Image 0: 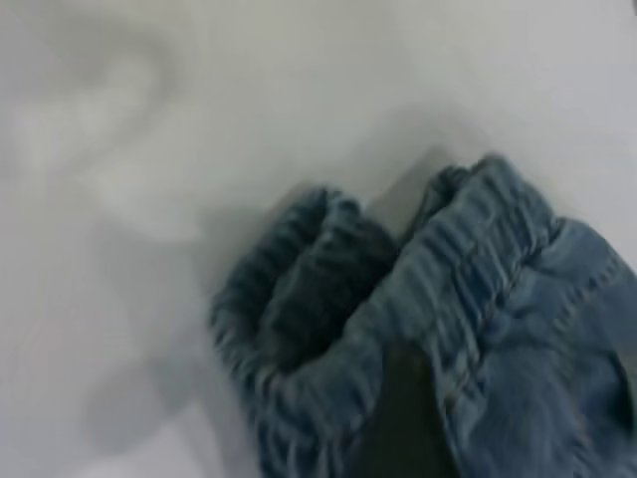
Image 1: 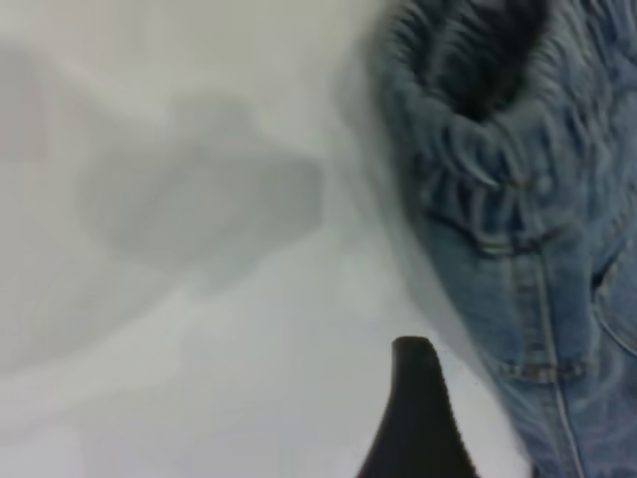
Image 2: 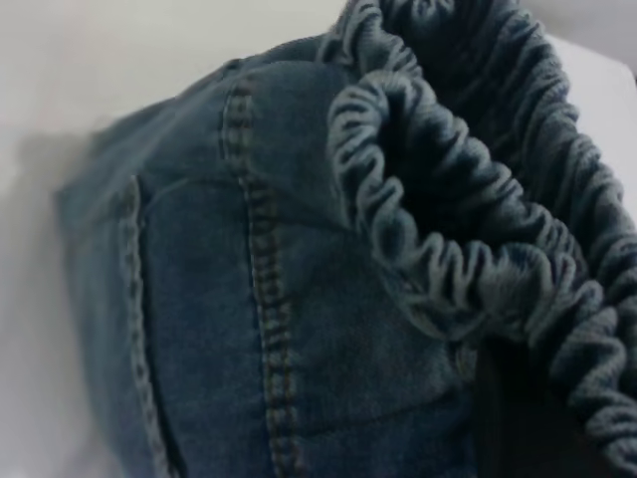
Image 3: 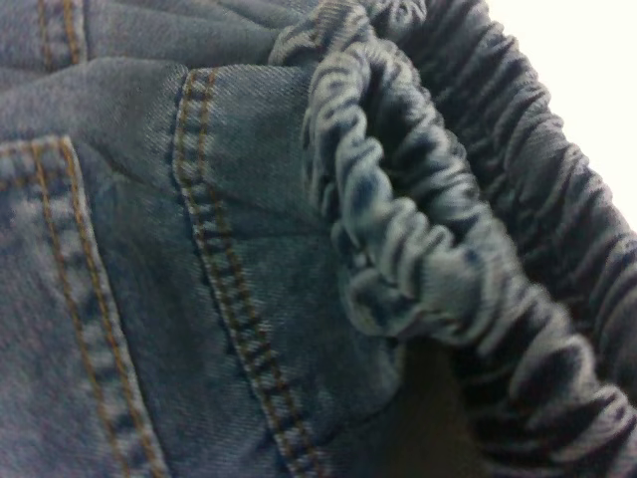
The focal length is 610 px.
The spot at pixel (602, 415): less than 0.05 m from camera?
no

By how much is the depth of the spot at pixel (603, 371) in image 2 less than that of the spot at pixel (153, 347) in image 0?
0.074 m

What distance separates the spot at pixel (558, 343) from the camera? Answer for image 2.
0.118 m

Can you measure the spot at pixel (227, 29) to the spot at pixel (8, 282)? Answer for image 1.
0.091 m

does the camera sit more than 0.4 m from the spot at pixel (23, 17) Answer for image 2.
no

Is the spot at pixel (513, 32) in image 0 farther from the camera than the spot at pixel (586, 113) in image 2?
no

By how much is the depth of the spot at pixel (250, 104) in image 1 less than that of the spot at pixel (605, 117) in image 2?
0.563 m

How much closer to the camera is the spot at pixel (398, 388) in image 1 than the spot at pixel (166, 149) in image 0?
0.078 m

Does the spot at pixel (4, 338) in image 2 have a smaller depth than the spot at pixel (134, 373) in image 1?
no

